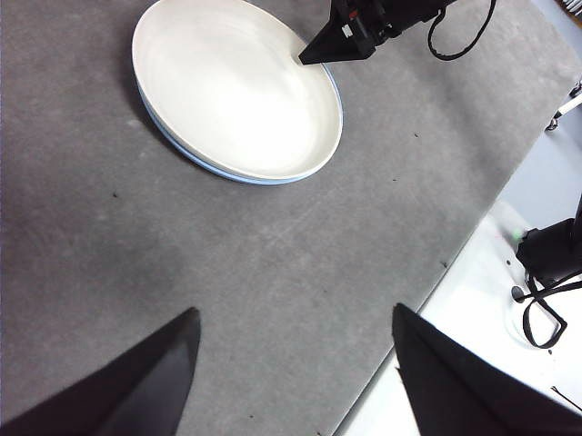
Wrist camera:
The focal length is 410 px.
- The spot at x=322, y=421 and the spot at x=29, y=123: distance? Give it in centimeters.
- Roughly 32.2 centimeters.
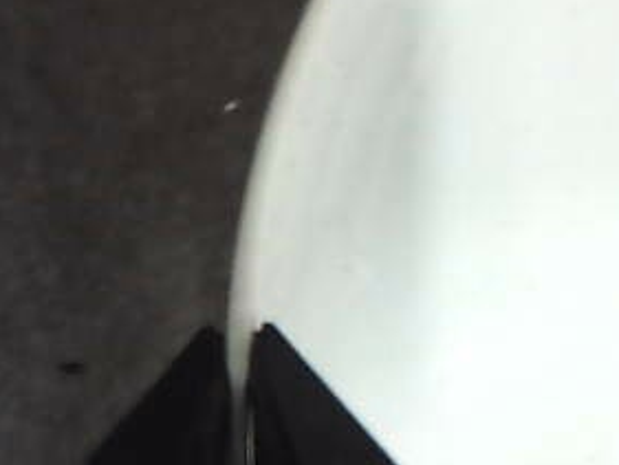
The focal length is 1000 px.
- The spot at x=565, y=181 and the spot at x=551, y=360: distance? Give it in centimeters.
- Roughly 2.7 centimeters.
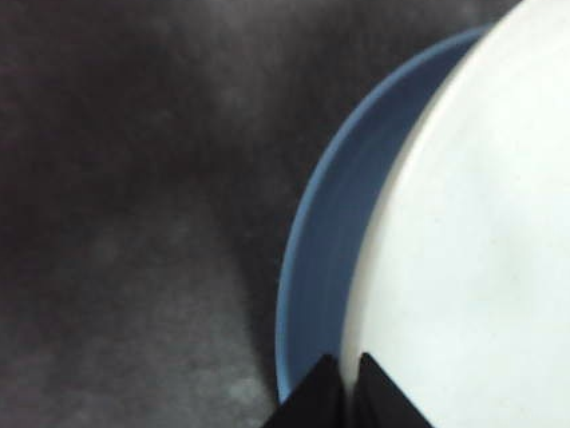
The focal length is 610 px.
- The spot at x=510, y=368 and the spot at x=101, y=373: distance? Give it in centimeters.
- Roughly 11.0 centimeters.
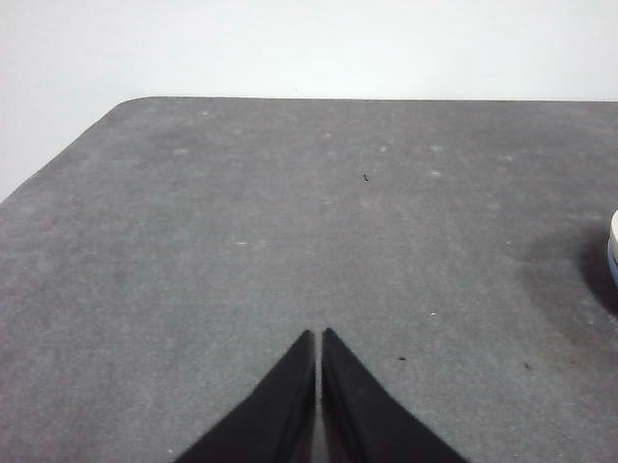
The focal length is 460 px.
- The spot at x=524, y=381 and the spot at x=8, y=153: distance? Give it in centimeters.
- Roughly 79.9 centimeters.
